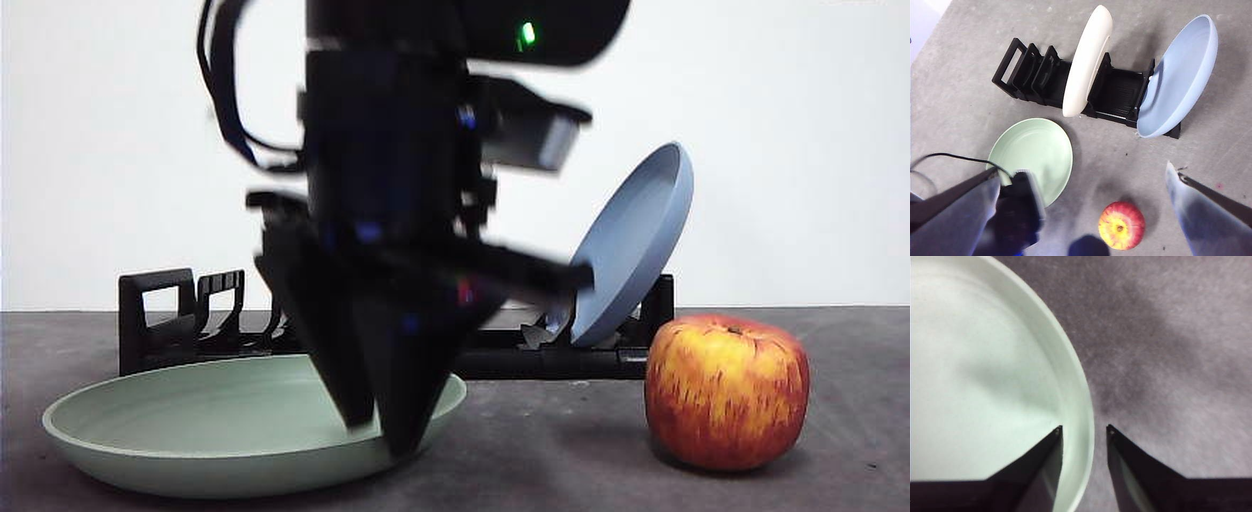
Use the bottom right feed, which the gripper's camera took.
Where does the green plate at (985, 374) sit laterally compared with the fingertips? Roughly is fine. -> 6 centimeters left
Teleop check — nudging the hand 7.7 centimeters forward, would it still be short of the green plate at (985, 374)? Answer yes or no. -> no
